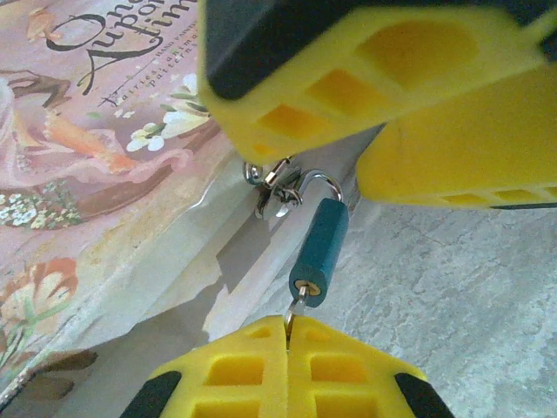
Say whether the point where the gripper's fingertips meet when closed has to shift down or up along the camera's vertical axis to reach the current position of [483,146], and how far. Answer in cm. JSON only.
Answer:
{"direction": "up", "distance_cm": 4.9}

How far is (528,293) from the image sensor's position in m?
0.14

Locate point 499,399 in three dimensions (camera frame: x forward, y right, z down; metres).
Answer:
(0.121, 0.078, 0.068)

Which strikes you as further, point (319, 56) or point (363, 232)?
point (363, 232)

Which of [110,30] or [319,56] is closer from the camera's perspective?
[319,56]

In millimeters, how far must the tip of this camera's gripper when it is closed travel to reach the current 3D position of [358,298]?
64

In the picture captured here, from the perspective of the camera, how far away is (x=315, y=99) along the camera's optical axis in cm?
4.5

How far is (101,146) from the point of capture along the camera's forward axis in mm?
102

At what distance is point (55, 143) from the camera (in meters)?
0.10

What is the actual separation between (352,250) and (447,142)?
86mm

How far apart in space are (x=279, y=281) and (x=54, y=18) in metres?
0.15

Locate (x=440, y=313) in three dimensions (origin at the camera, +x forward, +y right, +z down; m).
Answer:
(0.140, 0.065, 0.043)

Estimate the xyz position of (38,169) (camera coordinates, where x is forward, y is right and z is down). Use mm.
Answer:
(99, -72, -12)

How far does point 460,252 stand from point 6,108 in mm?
186

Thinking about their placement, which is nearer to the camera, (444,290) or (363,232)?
(444,290)

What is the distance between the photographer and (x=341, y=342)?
0.245ft

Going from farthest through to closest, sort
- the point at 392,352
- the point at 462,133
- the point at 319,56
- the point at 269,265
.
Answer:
1. the point at 269,265
2. the point at 392,352
3. the point at 462,133
4. the point at 319,56

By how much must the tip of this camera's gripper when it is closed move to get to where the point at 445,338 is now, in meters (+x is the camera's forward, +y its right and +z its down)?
(0.042, 0.063, 0.016)

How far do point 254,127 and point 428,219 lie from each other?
0.437 ft

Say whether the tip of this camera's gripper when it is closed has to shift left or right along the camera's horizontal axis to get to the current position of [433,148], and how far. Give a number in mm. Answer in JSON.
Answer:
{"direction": "right", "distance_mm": 37}

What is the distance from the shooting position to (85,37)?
5.37 inches

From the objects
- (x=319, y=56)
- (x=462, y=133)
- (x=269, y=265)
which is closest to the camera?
(x=319, y=56)

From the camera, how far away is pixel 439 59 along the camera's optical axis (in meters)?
0.04

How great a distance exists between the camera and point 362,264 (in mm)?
156

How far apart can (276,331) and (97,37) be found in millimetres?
134

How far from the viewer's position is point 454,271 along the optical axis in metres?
0.15
